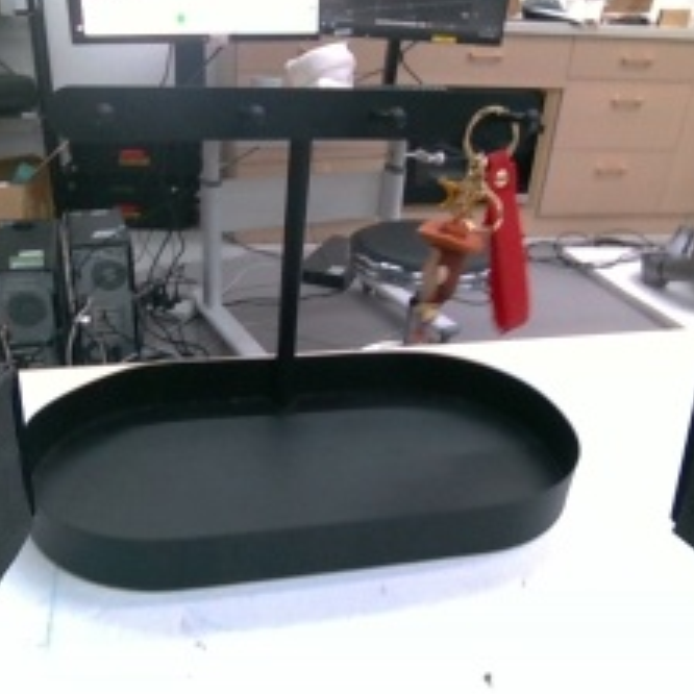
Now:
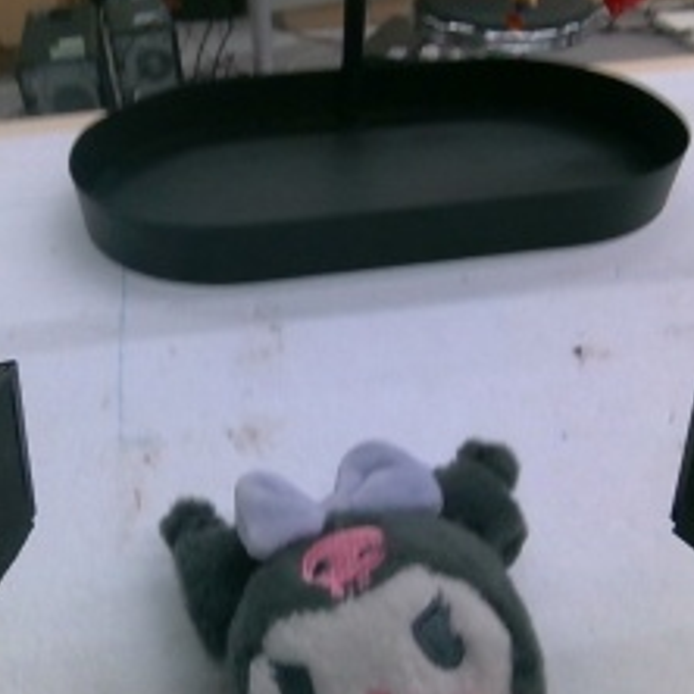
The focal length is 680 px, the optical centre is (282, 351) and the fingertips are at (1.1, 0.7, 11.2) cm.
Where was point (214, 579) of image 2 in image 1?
out of view
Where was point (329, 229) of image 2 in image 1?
[257, 543]
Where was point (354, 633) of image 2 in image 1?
out of view
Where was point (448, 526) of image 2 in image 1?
out of view
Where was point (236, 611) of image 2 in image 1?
out of view
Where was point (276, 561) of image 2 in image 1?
out of view
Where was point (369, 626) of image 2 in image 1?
out of view
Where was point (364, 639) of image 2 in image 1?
out of view
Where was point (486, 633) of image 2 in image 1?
out of view
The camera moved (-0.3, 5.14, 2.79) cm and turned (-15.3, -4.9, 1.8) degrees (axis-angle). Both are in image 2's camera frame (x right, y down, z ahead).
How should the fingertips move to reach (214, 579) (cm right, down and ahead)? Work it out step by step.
Same point in image 1: out of view, so can't triangulate
Depth ~ 15.9 cm
Right of the camera = (x - centre x) * depth / focal length = (214 - 282) * 15.9 / 680 = -1.6 cm
Down from the camera = (y - centre y) * depth / focal length = (579 - 351) * 15.9 / 680 = 5.3 cm
From the fingertips = (right, down, depth) - fingertips = (-1.6, 5.3, 15.9) - (1.1, 0.7, 11.2) = (-2.7, 4.6, 4.7) cm
Would closing now pinch that exact spot? no
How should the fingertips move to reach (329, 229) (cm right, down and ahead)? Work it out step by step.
Same point in image 1: (257, 543)
Lens distortion: small
Without the rotation = (257, 543) rotated by (15.3, 4.9, -1.8) degrees = (318, 356)
Parallax in y = 356 - 229 = 127 px
Pixels from centre = 356 - 351 = 5 px
Depth = (focal length * move down - pixels from centre * move ahead) / parallax = (680 * 5.14 - 5 * 2.79) / 127 = (3495.2 - 13.95) / 127 = 3481.25 / 127 = 27.4 cm
Right of the camera = (x - centre x) * depth / focal length = (329 - 282) * 27.4 / 680 = 1.9 cm
Down from the camera = (y - centre y) * depth / focal length = (229 - 351) * 27.4 / 680 = -4.9 cm
From the fingertips = (right, down, depth) - fingertips = (1.9, -4.9, 27.4) - (1.1, 0.7, 11.2) = (0.8, -5.6, 16.2) cm
Would closing now pinch that exact spot? no
